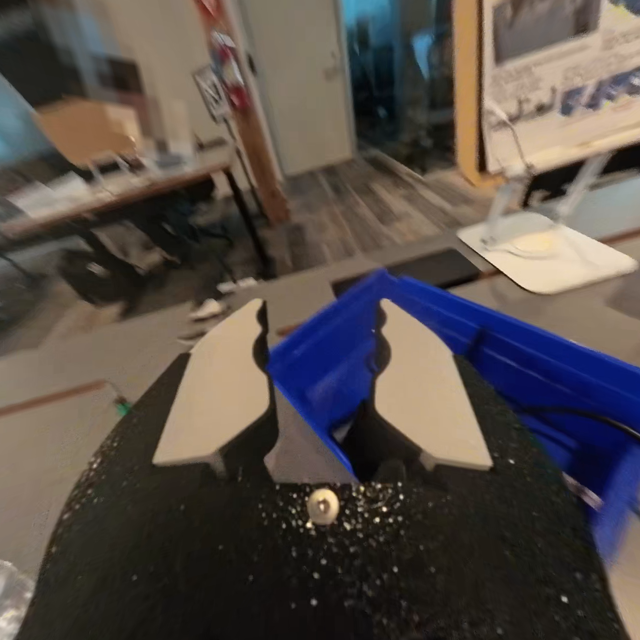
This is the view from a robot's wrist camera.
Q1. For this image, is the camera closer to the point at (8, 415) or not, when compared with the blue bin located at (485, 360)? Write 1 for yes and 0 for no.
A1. 0

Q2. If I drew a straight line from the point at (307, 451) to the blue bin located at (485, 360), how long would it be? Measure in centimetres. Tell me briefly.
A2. Looks like 22.9 centimeters.

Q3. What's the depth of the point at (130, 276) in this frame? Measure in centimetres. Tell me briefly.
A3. It's 207.2 centimeters away.

